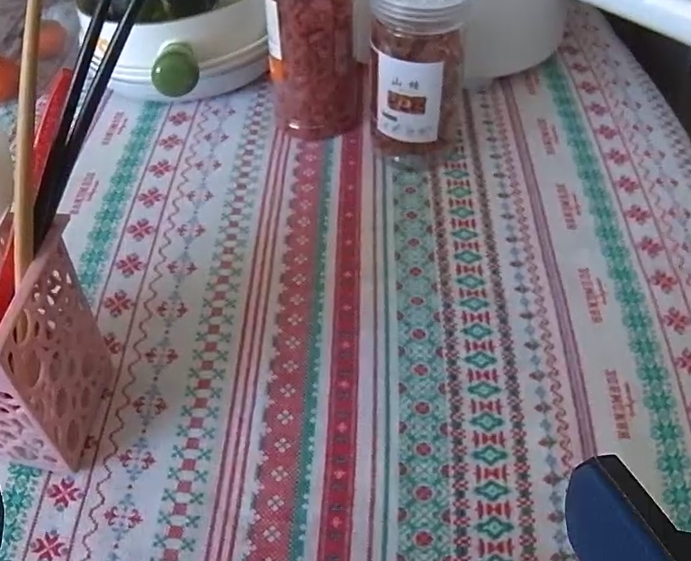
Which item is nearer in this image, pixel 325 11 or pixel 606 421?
pixel 606 421

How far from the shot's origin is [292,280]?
1.212 feet

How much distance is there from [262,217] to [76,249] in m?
0.117

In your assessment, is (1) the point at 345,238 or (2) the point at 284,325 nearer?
(2) the point at 284,325

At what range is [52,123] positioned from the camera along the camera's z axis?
0.228m

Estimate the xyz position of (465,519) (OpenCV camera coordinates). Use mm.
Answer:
(54, 104, 275)

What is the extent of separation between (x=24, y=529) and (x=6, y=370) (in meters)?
0.095

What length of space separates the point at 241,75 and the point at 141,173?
0.108 m

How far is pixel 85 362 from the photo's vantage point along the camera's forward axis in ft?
0.977

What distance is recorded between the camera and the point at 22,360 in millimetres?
236

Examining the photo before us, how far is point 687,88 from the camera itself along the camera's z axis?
0.581 meters

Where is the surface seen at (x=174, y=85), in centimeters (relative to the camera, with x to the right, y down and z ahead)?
(-10.8, -12.5, 40.2)

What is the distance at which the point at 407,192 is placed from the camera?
41.6 centimetres

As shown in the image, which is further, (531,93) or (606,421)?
(531,93)

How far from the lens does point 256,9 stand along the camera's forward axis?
445 mm

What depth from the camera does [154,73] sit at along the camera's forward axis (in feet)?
1.302

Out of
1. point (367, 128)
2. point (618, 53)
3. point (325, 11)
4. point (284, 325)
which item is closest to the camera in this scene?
point (284, 325)

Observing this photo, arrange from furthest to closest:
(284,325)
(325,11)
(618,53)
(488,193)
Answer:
(618,53), (488,193), (325,11), (284,325)

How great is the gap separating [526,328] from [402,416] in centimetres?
8.7

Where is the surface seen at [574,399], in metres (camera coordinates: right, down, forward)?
(0.115, 0.060, 0.315)

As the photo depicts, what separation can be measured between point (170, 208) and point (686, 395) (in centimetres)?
32.2

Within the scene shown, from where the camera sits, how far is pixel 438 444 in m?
0.301

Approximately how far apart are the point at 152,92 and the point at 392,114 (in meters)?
0.179
